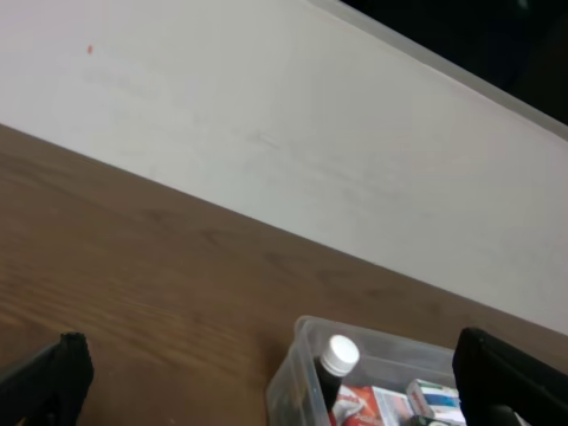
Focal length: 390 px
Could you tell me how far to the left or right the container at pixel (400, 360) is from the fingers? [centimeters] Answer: right 15.6 cm
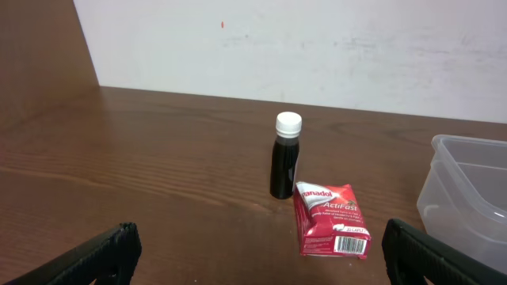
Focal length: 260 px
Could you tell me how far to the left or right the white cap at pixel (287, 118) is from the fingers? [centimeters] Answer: right 3.8 cm
